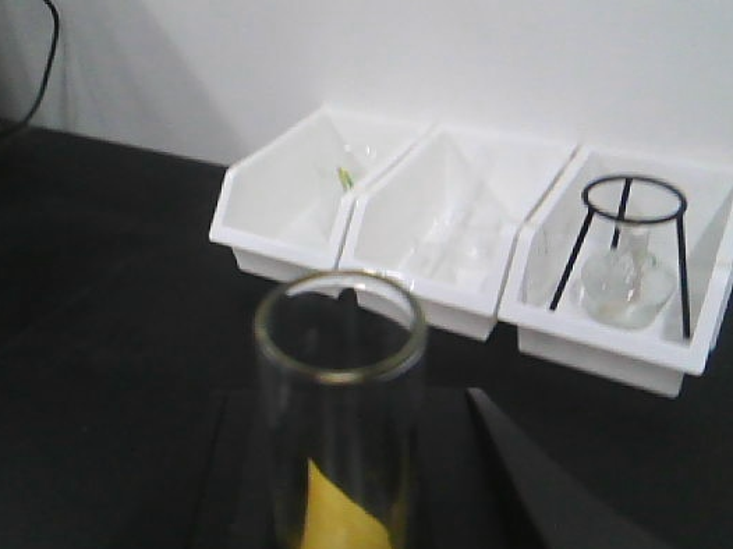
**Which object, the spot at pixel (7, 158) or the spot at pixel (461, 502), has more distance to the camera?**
The spot at pixel (7, 158).

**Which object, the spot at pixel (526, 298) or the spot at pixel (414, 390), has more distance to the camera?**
The spot at pixel (526, 298).

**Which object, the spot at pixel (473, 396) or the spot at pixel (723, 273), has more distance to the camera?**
The spot at pixel (723, 273).

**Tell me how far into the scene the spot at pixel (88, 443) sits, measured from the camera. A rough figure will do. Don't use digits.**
Five hundred seventy-four millimetres.

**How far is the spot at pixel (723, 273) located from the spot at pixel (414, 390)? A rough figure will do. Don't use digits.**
Five hundred three millimetres.

